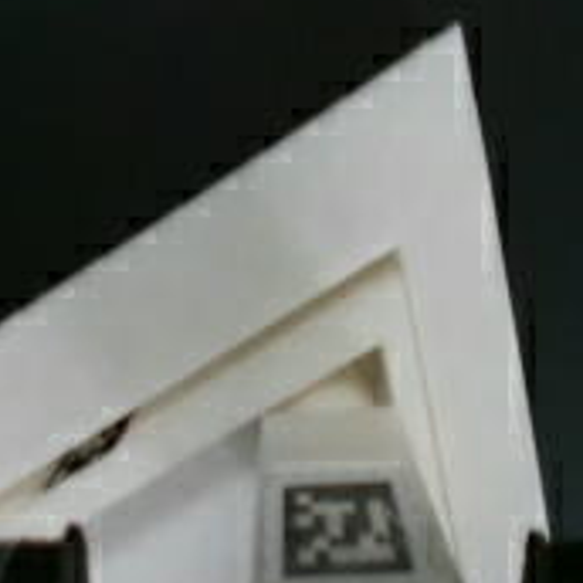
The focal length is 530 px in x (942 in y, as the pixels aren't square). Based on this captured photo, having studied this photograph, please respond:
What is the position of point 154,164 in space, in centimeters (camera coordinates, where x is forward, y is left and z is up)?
(14.0, 3.6, 1.9)

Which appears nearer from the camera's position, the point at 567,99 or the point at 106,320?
the point at 106,320

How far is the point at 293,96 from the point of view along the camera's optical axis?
5.45 inches

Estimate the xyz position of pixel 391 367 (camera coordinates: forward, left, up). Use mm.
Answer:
(118, -22, -9)

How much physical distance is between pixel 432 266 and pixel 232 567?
0.075m

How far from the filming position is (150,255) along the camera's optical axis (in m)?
0.115

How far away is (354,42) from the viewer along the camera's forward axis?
137mm

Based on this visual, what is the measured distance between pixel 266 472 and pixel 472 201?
53 millimetres

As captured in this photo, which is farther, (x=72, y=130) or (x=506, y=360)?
(x=72, y=130)

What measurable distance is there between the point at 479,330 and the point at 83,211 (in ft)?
0.330

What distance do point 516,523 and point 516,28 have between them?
68 millimetres

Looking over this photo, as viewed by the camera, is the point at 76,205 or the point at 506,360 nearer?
the point at 506,360

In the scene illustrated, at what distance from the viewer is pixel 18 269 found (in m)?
0.143

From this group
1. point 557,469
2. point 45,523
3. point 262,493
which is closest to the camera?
point 262,493

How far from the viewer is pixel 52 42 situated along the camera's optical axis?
13.7cm

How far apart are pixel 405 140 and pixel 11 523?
0.103 meters

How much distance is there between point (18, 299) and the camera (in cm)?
14.4

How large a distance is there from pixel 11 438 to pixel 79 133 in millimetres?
47

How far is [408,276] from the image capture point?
115mm

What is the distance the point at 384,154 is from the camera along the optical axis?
0.112 m

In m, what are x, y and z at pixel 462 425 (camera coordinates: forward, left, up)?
(0.119, -0.037, -0.016)

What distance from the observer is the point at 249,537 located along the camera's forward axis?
0.149 metres

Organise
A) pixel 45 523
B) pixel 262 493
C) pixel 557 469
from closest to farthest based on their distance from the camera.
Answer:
1. pixel 262 493
2. pixel 45 523
3. pixel 557 469
